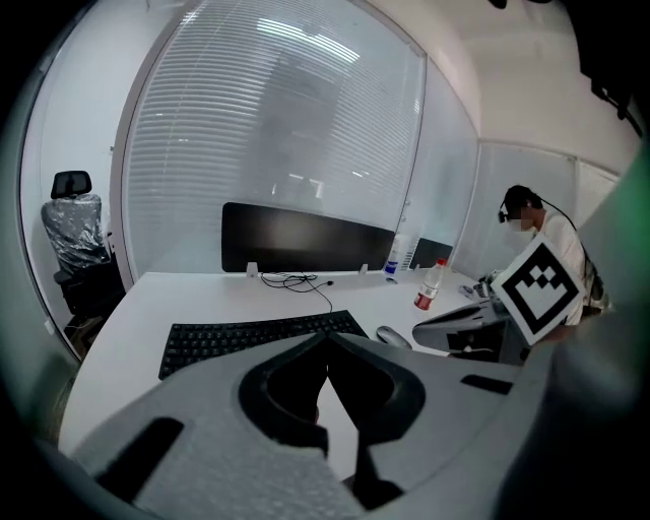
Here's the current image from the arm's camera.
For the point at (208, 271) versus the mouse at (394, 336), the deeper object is the point at (208, 271).
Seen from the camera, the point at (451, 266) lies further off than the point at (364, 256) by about 75.8 cm.
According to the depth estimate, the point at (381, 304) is 54.3 cm from the camera.
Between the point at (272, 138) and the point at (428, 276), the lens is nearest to the point at (272, 138).
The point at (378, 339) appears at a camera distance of 36.8 cm.
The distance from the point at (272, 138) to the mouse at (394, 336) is 71.4 cm.
